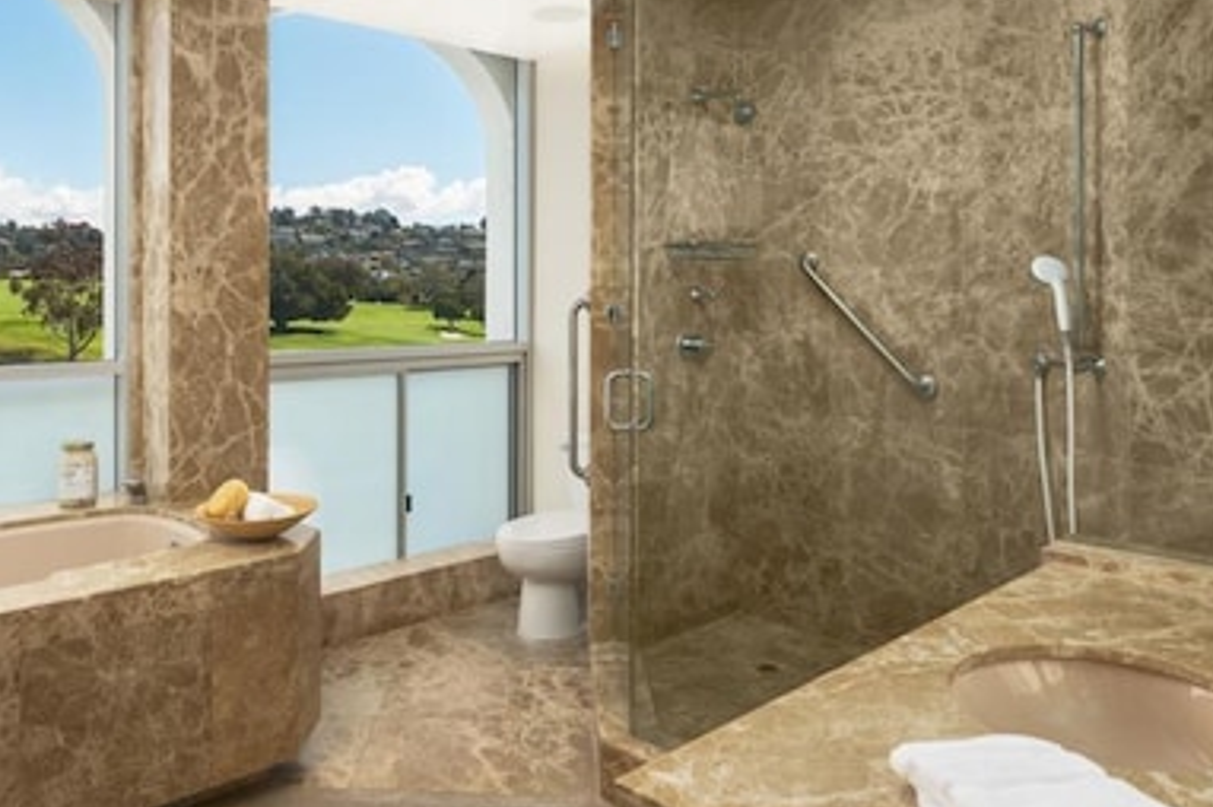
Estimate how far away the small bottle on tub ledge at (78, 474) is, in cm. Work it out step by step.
Opposite edges: (78, 440), (78, 508)
Physical span ≈ 22.5 cm
Apparent span = 508 - 440 = 68 px
Focal length ≈ 970 px
Distance from the camera = focal length · physical span / apparent span = 970 · 22.5 / 68 = 321.0 cm
